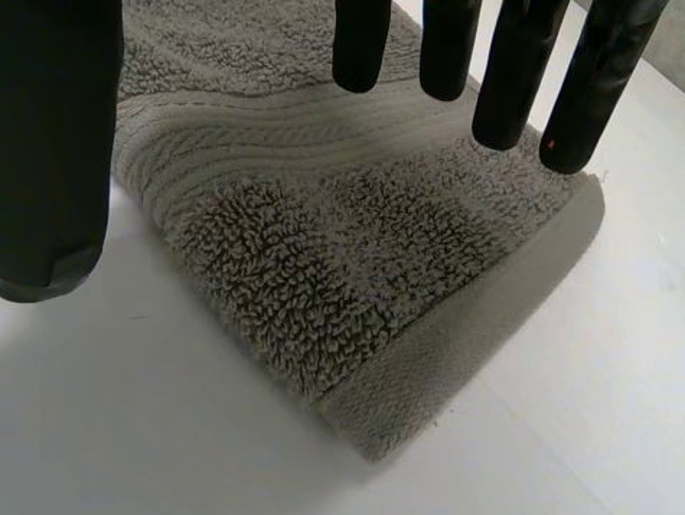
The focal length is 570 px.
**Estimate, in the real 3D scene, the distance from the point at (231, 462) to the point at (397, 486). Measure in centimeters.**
Best guess: 4.0 cm.

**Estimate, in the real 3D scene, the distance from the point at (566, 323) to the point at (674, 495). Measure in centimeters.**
Best guess: 6.3 cm.

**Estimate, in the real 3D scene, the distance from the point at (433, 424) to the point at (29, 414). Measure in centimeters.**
Best guess: 9.4 cm.

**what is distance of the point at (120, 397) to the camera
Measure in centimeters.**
I'd say 12.1 cm.

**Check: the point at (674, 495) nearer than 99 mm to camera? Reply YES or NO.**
NO

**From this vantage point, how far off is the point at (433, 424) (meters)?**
Around 0.149 m.

